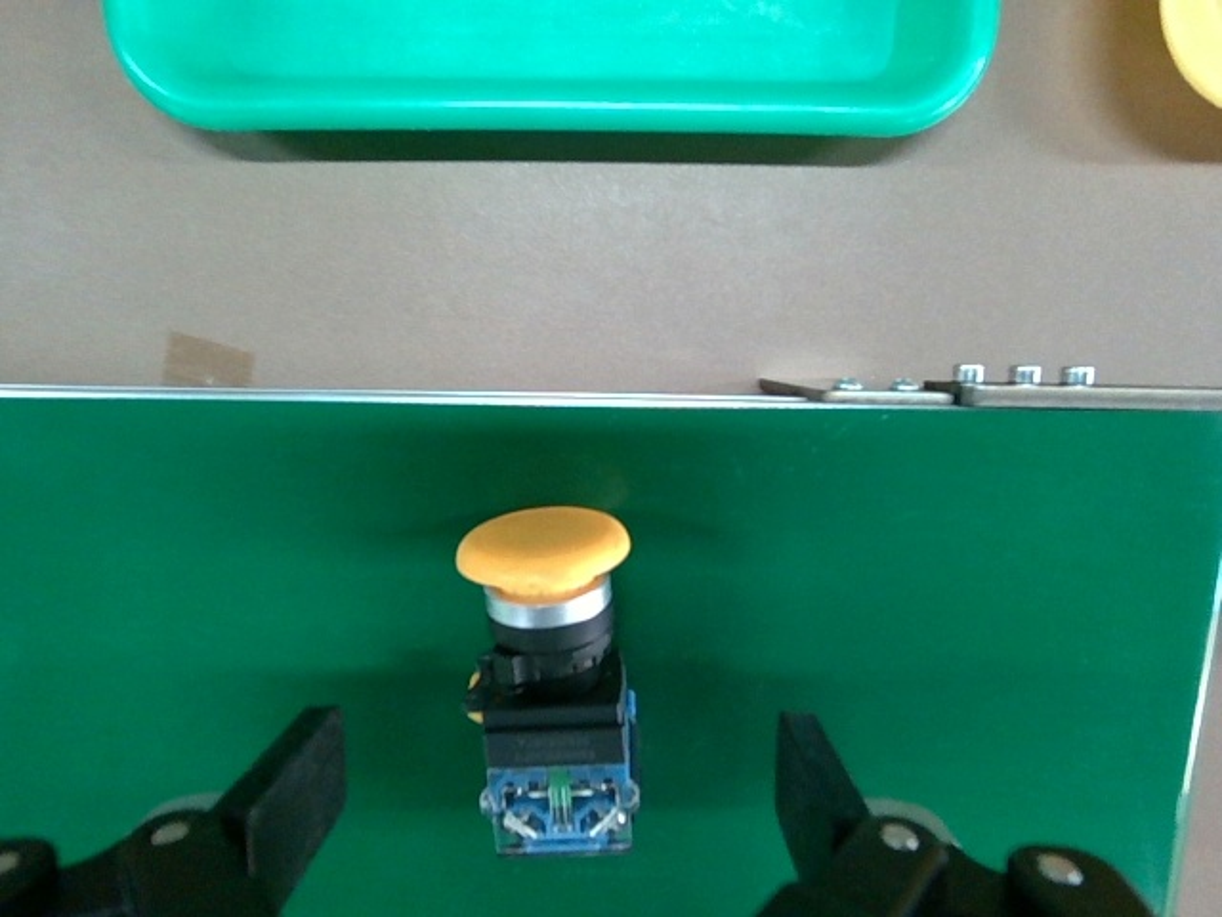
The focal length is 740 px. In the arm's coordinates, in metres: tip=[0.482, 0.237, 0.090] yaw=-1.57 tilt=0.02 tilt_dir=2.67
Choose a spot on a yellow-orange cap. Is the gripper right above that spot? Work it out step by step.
Yellow-orange cap: pixel (541, 554)
Spot straight below the gripper: (567, 731)
Error right in the picture ≈ -0.006 m
Error up in the picture ≈ 0.038 m
Picture right, in the arm's axes = (cos(yaw), sin(yaw)) = (cos(-1.57), sin(-1.57)) = (0.001, -1.000)
Picture up, in the arm's axes = (-sin(yaw), cos(yaw)) = (1.000, 0.001)
Move = error right * picture right + error up * picture up = -0.006 * (0.001, -1.000) + 0.038 * (1.000, 0.001) = (0.038, 0.006) m
Goal = tip + move = (0.482, 0.237) + (0.038, 0.006) = (0.520, 0.243) m
Length of the move = sqrt(0.038^2 + 0.006^2) = 0.038 m
Lined up (within 0.02 m)? 0.038 >= 0.02, so no
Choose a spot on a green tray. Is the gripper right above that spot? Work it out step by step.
Green tray: pixel (231, 65)
Spot straight below the gripper: (567, 731)
Error right in the picture ≈ -0.108 m
Error up in the picture ≈ 0.173 m
Picture right, in the arm's axes = (cos(yaw), sin(yaw)) = (cos(-1.57), sin(-1.57)) = (0.001, -1.000)
Picture up, in the arm's axes = (-sin(yaw), cos(yaw)) = (1.000, 0.001)
Move = error right * picture right + error up * picture up = -0.108 * (0.001, -1.000) + 0.173 * (1.000, 0.001) = (0.173, 0.108) m
Goal = tip + move = (0.482, 0.237) + (0.173, 0.108) = (0.655, 0.345) m
Length of the move = sqrt(0.173^2 + 0.108^2) = 0.204 m
Lined up (within 0.02 m)? 0.204 >= 0.02, so no
